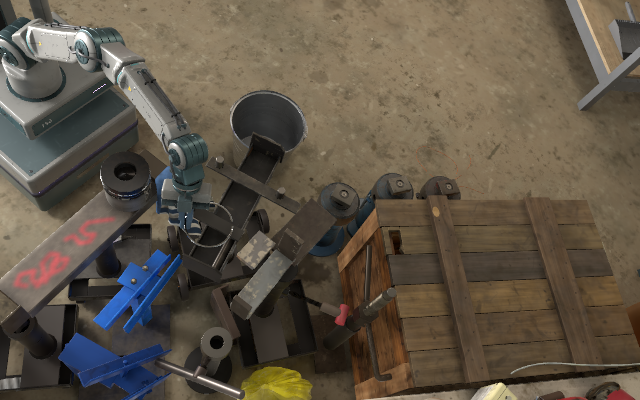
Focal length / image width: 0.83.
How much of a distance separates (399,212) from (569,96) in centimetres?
164.8

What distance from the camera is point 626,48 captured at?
2640 mm

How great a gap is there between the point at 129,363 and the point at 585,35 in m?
2.576

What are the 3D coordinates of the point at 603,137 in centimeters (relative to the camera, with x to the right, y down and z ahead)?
(141.9, -31.3, 268.7)

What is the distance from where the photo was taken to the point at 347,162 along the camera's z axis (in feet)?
7.400

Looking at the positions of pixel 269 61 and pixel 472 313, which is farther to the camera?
pixel 269 61

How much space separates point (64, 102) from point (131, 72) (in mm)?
567

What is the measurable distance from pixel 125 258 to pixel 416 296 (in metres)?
0.944

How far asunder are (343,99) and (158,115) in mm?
1332

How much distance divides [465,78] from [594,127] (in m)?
0.709

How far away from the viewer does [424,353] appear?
4.728ft

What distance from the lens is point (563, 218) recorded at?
69.21 inches

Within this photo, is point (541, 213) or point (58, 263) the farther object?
point (541, 213)

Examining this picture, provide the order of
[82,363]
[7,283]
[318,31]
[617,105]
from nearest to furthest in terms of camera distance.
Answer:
[7,283] → [82,363] → [318,31] → [617,105]

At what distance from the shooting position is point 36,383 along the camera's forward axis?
5.056 ft

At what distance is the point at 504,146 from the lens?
2504 millimetres

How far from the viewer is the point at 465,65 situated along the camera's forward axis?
8.790 ft

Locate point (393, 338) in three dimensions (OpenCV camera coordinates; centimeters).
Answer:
(20.6, 38.8, 150.3)

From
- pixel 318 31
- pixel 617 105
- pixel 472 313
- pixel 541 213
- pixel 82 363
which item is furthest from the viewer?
pixel 617 105

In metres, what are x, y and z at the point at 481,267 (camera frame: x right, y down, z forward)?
(0.482, 0.201, 1.602)

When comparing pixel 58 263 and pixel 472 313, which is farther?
pixel 472 313

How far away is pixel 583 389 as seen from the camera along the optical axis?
1528mm

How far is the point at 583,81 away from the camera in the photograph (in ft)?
9.308
